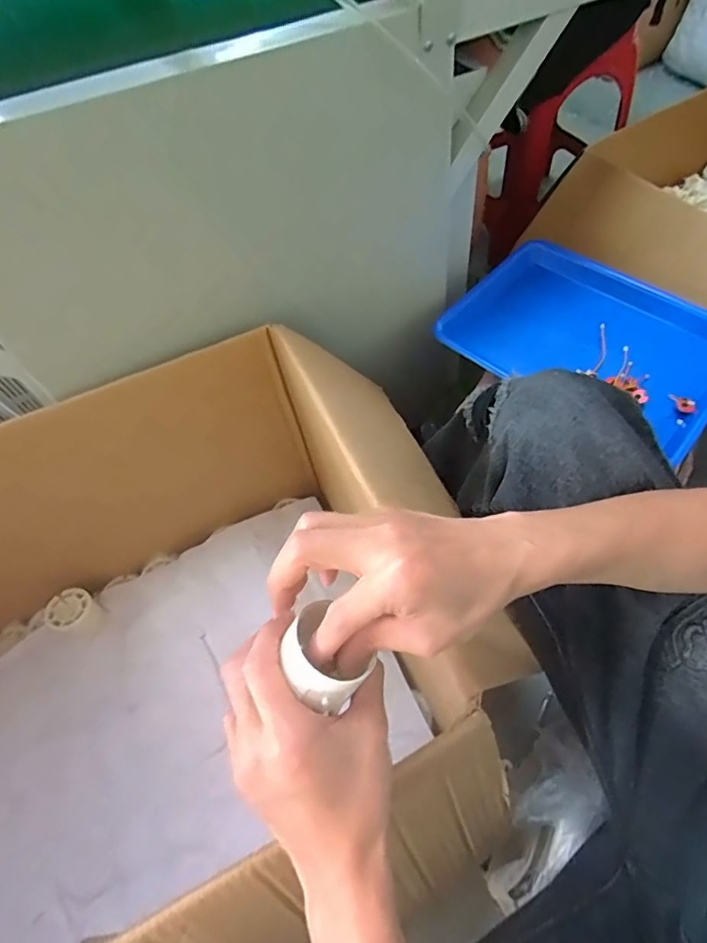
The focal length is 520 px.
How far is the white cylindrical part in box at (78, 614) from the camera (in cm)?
69.1
